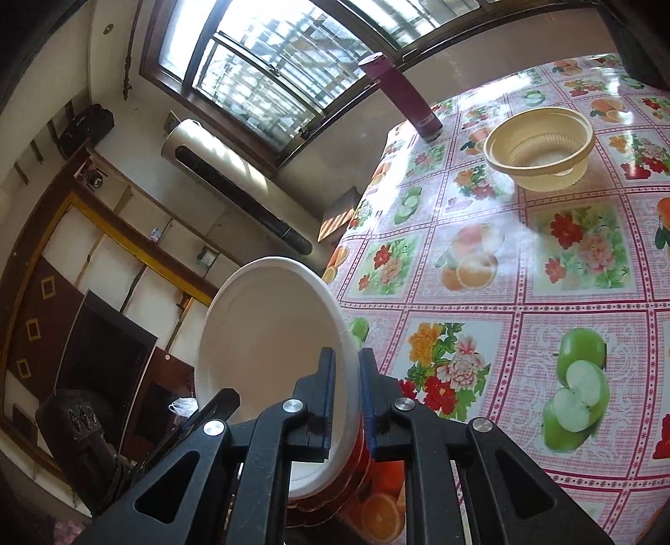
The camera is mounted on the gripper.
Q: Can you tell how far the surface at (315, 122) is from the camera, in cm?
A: 148 cm
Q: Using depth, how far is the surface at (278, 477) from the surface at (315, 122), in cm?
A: 186 cm
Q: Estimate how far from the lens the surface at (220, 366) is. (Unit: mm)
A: 187 mm
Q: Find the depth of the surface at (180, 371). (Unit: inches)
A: 65 in
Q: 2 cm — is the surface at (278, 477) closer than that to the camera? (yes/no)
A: No
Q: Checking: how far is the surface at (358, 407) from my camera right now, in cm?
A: 10 cm
